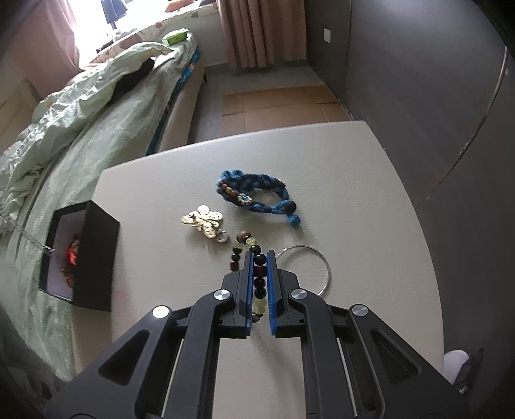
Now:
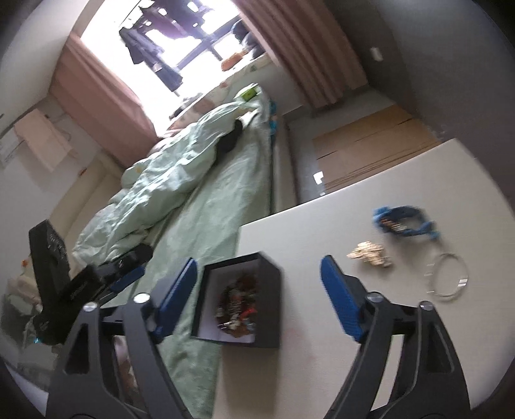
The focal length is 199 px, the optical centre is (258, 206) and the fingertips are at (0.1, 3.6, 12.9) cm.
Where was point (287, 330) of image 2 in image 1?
[115, 293]
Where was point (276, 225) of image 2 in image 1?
[128, 173]
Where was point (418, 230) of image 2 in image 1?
[272, 207]
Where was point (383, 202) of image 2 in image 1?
[242, 166]
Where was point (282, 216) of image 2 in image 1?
[135, 164]
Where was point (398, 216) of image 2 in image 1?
[251, 185]
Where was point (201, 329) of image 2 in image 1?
[49, 282]
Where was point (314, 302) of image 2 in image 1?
[142, 265]
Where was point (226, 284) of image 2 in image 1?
[73, 234]
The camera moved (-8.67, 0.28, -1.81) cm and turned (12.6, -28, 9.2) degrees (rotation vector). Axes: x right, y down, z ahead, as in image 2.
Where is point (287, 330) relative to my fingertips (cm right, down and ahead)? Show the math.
Match in image 1: (115, 293)
Lens distortion: too large to triangulate
Depth by eye ≈ 21.0 cm
Right of the camera ≈ 3.6 cm
Down from the camera ≈ 15.5 cm
From the fingertips = (right, down, depth) − fingertips = (3.6, 15.5, 21.0) − (0.1, 3.6, 12.9) = (3.5, 11.9, 8.1) cm
Between the fingers? no
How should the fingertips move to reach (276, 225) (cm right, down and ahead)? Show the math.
Match in image 1: (128, 173)
Lens distortion: too large to triangulate
Depth by eye ≈ 34.0 cm
Right of the camera = (x − centre x) × depth / focal length = (276 − 258) × 34.0 / 199 = 3.1 cm
Down from the camera = (y − centre y) × depth / focal length = (225 − 206) × 34.0 / 199 = 3.2 cm
From the fingertips = (right, down, depth) − fingertips = (3.1, 3.2, 34.0) − (0.1, 3.6, 12.9) = (3.0, -0.4, 21.1) cm
Between the fingers? no
